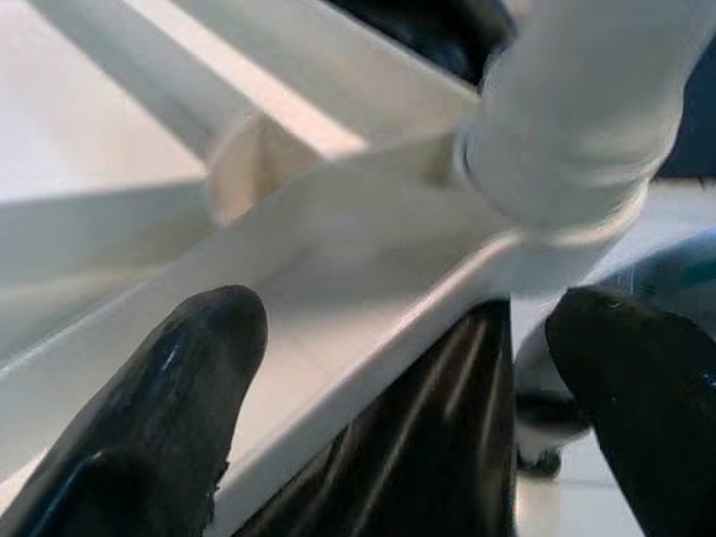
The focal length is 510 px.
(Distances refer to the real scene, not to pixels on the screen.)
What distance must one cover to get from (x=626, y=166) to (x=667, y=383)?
6.6 cm

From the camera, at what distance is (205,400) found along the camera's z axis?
0.072 meters

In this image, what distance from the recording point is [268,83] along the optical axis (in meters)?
0.194

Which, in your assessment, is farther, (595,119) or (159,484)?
(595,119)

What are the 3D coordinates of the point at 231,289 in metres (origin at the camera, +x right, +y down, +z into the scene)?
(-0.023, 0.004, 0.094)

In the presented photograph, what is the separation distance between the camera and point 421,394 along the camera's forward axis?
0.144m

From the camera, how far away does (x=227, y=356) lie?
0.082 m

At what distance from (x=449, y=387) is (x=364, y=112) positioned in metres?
0.103

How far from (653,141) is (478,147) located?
4.3 centimetres

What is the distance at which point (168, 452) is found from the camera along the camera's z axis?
0.204 feet

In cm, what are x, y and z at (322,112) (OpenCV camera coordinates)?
(-1.3, -5.8, 19.0)

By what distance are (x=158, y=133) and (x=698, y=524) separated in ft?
0.636

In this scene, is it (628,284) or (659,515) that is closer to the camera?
(659,515)

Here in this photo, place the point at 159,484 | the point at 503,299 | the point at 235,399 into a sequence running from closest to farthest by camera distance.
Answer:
the point at 159,484 → the point at 235,399 → the point at 503,299

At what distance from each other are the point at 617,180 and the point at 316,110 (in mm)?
111

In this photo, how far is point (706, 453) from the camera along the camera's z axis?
61 mm

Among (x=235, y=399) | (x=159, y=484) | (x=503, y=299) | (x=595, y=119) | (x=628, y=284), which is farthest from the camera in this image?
(x=628, y=284)

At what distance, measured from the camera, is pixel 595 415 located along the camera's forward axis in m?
0.085

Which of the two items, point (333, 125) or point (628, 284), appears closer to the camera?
point (333, 125)

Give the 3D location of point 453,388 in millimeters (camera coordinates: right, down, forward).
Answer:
(27, 35, 145)

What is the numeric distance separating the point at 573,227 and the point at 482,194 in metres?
0.027

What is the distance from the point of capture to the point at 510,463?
0.139m

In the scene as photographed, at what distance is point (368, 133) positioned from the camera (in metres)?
0.186
